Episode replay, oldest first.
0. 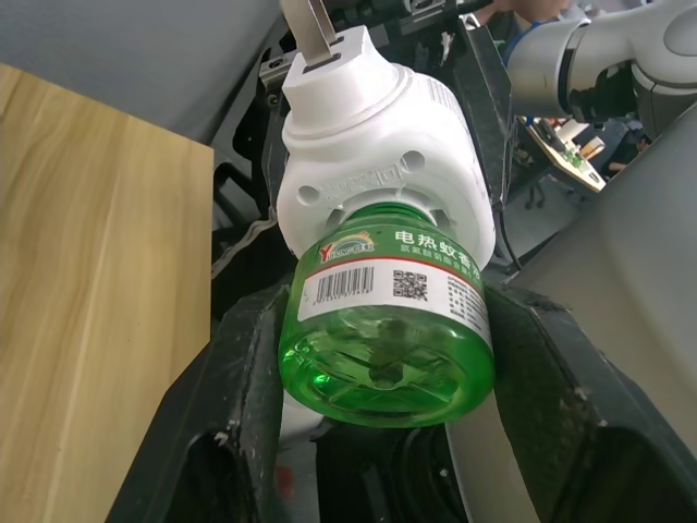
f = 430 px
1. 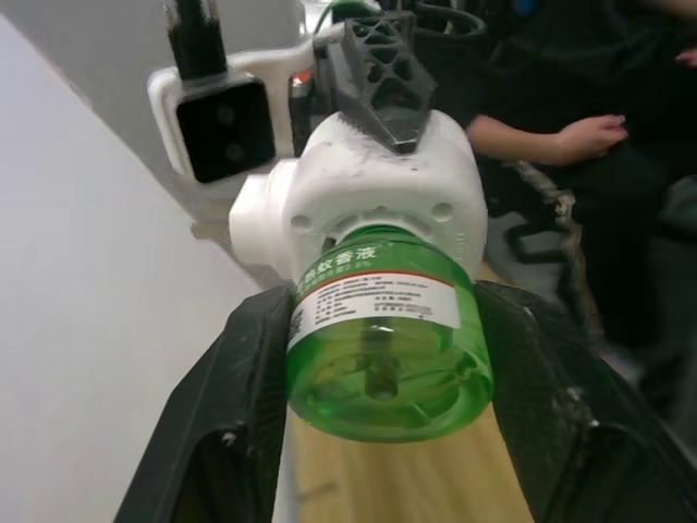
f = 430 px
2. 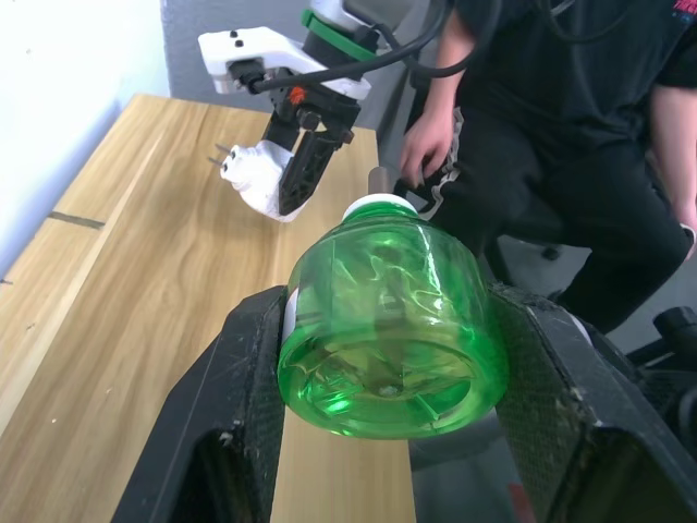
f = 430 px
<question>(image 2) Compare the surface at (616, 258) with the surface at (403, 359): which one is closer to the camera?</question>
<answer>the surface at (403, 359)</answer>
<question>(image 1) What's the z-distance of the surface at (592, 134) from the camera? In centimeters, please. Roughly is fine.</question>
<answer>92 cm</answer>
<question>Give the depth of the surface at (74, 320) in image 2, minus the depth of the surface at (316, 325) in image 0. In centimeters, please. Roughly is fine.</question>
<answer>23 cm</answer>
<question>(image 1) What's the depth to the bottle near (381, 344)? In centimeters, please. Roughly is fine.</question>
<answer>8 cm</answer>
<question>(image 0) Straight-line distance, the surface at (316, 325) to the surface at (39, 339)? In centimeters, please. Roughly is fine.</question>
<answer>28 cm</answer>
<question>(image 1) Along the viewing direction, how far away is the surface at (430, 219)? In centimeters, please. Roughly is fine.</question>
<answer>10 cm</answer>
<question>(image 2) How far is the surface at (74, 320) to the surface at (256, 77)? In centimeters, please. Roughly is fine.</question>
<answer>21 cm</answer>
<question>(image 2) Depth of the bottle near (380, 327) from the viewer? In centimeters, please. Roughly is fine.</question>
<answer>7 cm</answer>
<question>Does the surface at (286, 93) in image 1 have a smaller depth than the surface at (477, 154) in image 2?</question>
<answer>yes</answer>
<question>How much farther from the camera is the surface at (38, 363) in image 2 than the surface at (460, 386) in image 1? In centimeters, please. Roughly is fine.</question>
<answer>21 cm</answer>
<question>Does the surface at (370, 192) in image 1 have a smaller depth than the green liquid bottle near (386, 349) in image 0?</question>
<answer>no</answer>
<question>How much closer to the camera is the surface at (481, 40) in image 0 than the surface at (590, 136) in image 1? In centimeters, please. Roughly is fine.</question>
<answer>78 cm</answer>
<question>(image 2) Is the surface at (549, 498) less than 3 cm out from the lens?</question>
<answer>no</answer>
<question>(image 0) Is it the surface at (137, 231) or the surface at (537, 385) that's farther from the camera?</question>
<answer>the surface at (137, 231)</answer>
